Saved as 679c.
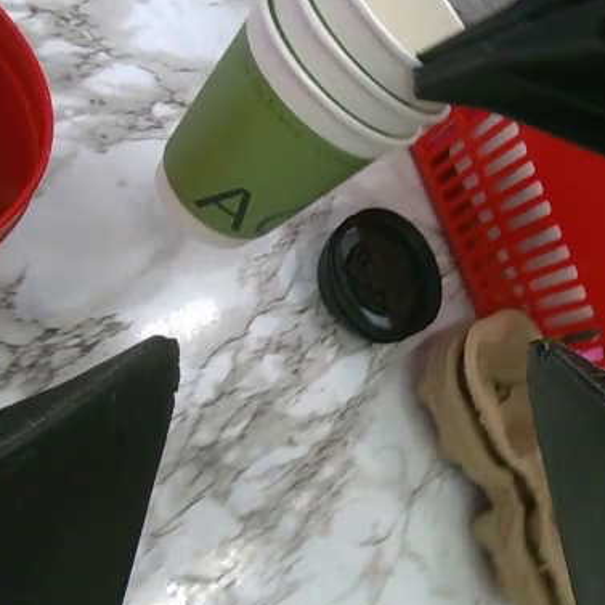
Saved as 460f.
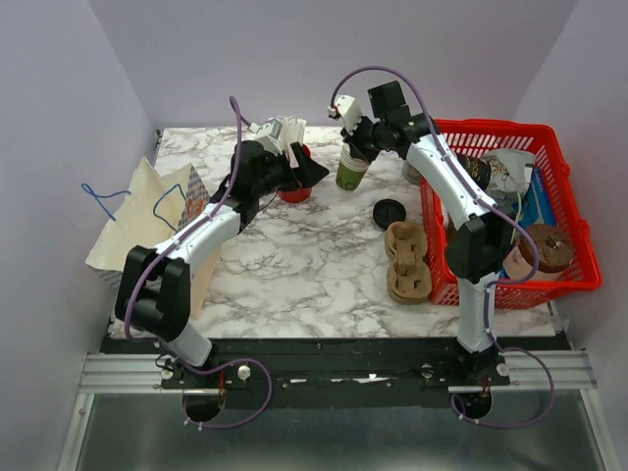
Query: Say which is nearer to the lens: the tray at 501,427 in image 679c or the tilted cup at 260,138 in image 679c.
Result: It's the tilted cup.
